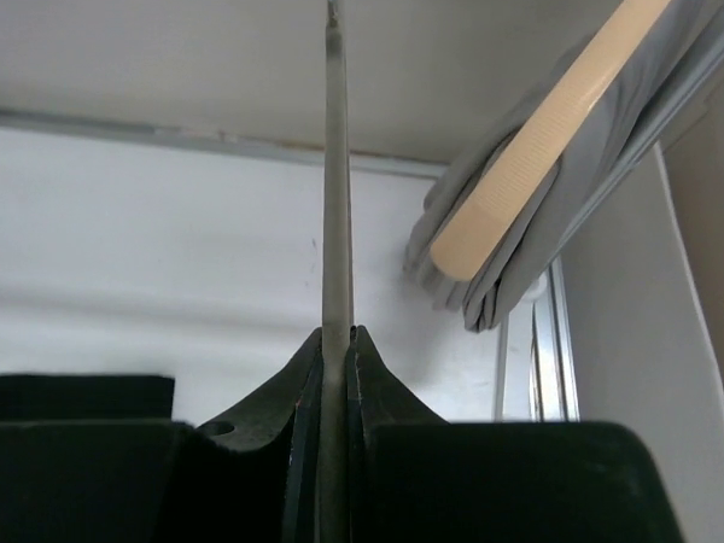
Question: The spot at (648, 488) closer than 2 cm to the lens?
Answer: no

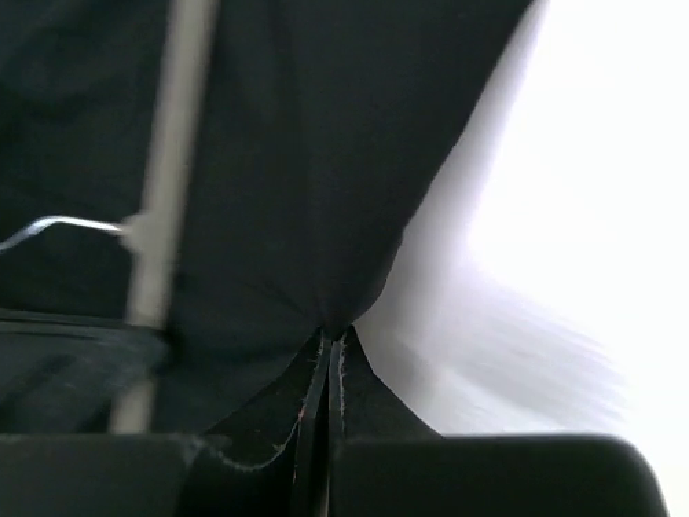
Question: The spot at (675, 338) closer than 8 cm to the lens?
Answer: no

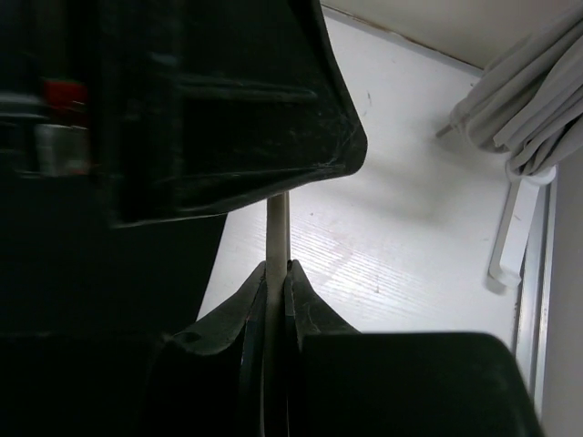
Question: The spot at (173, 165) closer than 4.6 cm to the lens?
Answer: no

